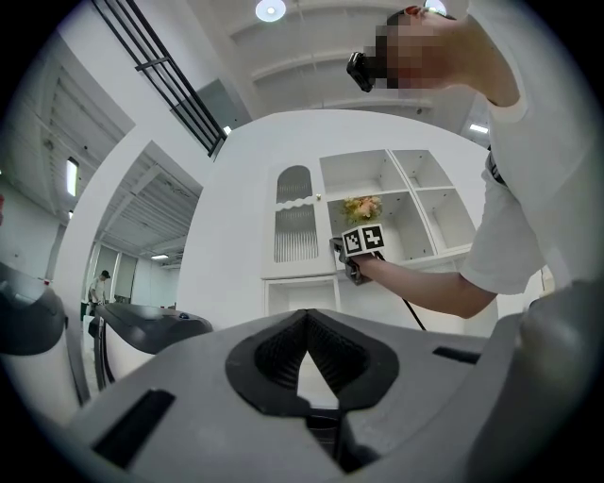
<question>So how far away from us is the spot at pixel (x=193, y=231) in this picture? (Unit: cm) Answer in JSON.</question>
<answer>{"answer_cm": 116.3}</answer>
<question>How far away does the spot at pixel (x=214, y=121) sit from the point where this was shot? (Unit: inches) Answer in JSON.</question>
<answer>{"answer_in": 66.4}</answer>
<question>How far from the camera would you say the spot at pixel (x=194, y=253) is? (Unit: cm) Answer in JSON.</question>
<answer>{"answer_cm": 105.1}</answer>
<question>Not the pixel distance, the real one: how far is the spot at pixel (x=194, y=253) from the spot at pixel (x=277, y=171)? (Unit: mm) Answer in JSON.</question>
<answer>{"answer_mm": 976}</answer>
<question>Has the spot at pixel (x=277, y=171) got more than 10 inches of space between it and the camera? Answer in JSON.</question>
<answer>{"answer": true}</answer>
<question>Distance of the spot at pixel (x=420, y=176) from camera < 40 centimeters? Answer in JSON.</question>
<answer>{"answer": false}</answer>
